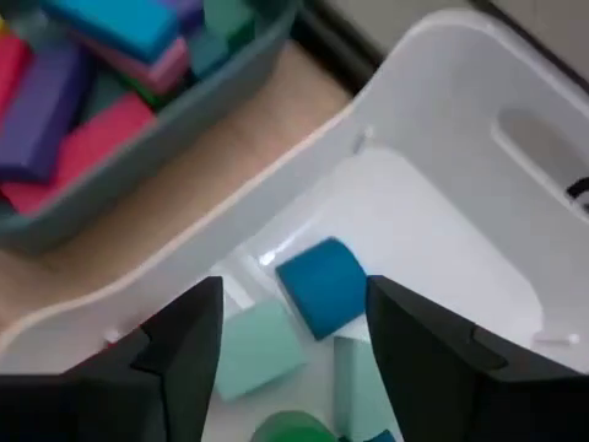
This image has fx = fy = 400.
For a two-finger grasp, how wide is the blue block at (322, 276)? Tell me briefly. My estimate is 32 millimeters.
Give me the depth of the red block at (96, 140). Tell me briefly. It's roughly 181 millimeters from the lens.
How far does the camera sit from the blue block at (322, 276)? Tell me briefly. Roughly 166 millimeters.
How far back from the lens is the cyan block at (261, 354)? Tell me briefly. 153 millimeters or so.
